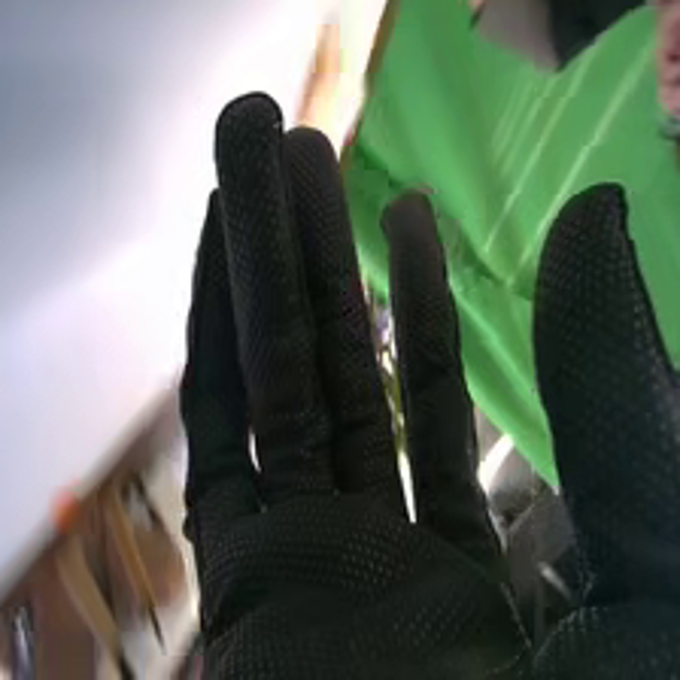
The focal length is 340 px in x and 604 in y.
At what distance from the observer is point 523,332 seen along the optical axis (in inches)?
52.12

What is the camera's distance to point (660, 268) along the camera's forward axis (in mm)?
1069

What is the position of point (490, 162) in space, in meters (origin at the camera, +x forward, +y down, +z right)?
(1.210, -0.350, 0.521)

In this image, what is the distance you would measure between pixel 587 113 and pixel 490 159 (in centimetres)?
28.4

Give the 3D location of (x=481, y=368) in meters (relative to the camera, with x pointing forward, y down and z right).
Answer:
(1.423, 0.073, 0.573)

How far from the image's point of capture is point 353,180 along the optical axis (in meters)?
1.477

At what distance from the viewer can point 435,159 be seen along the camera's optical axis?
1307 mm

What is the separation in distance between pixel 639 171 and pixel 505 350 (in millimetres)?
520

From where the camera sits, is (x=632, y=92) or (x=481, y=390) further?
(x=481, y=390)

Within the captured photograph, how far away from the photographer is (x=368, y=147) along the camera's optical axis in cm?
142.4

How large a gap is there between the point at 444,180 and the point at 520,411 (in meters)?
0.609

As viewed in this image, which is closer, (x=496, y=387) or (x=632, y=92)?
(x=632, y=92)

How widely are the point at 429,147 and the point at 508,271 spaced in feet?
1.300

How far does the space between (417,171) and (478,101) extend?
0.876ft

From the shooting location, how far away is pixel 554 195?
3.748ft

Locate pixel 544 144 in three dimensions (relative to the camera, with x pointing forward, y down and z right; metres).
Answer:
(1.111, -0.355, 0.658)

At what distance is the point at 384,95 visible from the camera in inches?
51.73

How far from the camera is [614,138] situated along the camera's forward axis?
102.6 cm

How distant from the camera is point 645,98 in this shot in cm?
97.0

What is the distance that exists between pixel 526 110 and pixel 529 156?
8.6cm
